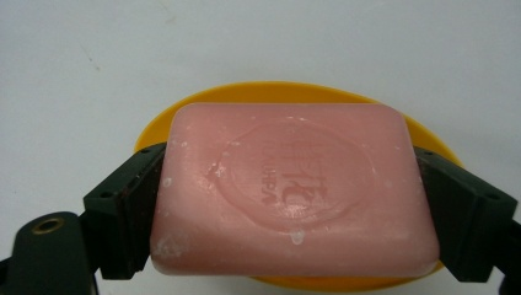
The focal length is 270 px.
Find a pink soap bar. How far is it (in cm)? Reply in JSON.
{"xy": [291, 199], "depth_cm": 7.1}
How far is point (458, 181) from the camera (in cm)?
6.9
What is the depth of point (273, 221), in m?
0.069
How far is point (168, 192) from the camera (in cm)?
7.4
